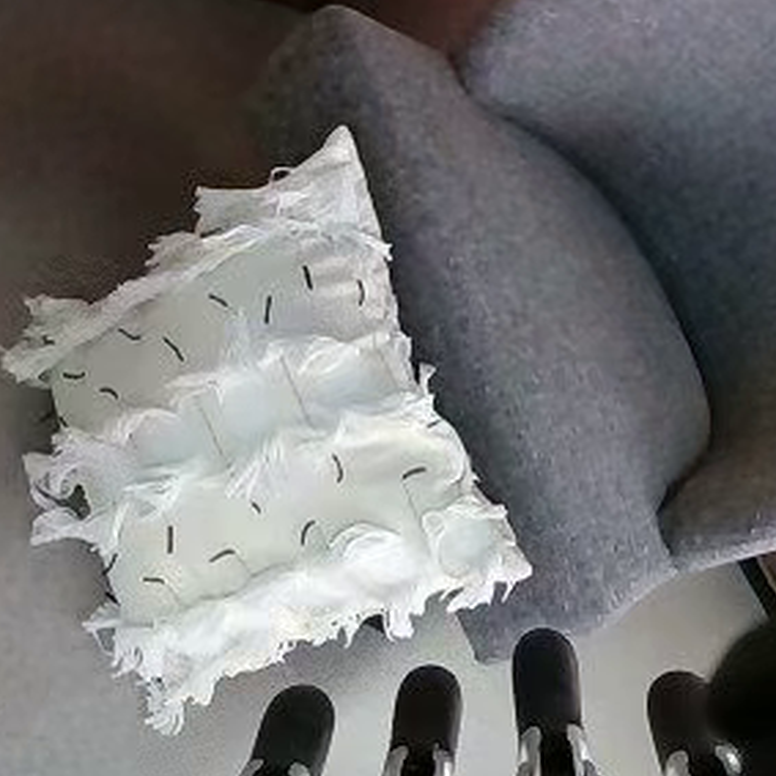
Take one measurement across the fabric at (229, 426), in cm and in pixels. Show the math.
Real size ≈ 37.0 cm
Edge pixels: (154, 245), (318, 640)
Size in pixels = sqrt((318 - 154)^2 + (640 - 245)^2) = 428 px
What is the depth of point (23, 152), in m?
0.906
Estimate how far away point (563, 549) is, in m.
0.722
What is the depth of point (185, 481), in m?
0.666
